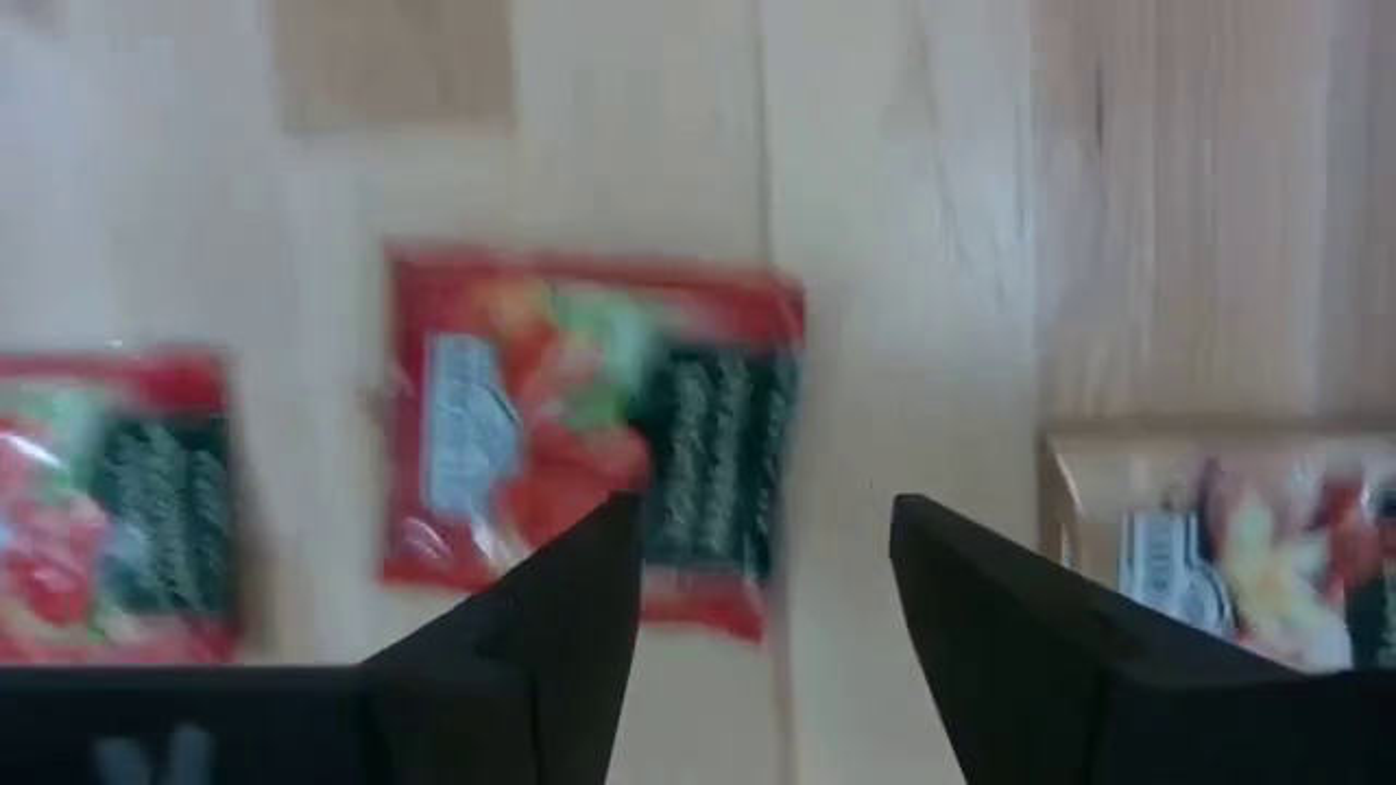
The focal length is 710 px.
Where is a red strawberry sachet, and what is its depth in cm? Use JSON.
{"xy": [555, 347], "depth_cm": 12.5}
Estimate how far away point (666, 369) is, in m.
0.12
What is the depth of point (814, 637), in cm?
13.1
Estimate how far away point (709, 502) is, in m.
0.13
